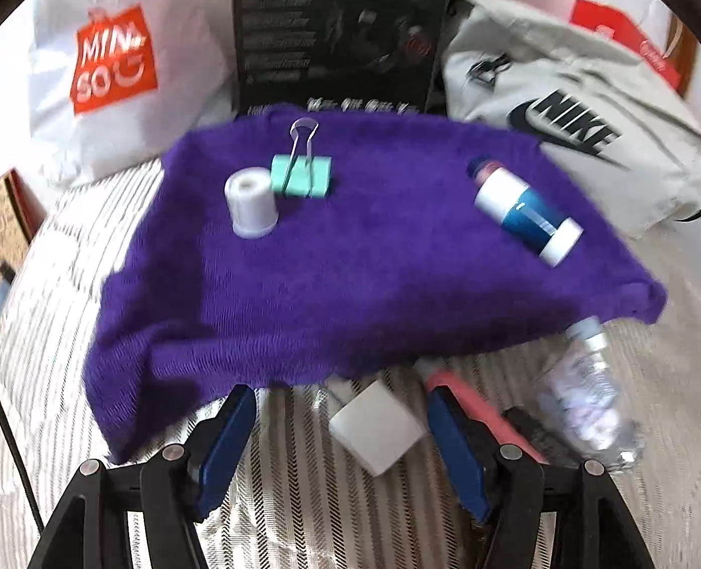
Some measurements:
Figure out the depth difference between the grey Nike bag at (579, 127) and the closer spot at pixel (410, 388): Subtracting the depth of the spot at pixel (410, 388) from that of the grey Nike bag at (579, 127) gives 8 centimetres.
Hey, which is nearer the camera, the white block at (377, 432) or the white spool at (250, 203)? Comparing the white block at (377, 432) and the white spool at (250, 203), the smaller distance from the camera belongs to the white block.
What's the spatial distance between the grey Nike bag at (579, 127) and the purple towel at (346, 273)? Measured in 3D, the distance from the grey Nike bag at (579, 127) to the purple towel at (346, 273) is 29 centimetres.
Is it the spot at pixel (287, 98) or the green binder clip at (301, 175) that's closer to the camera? Looking at the spot at pixel (287, 98) and the green binder clip at (301, 175), what sits nearer the lens is the green binder clip at (301, 175).
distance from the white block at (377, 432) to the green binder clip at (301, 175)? The distance of the white block at (377, 432) from the green binder clip at (301, 175) is about 17 centimetres.
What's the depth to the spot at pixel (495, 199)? The depth of the spot at pixel (495, 199) is 19 centimetres.
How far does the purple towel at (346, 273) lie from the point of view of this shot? The distance between the lens and the purple towel at (346, 273) is 17 centimetres.
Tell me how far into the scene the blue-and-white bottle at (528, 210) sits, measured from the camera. In camera coordinates, the blue-and-white bottle at (528, 210) has a depth of 18 centimetres.
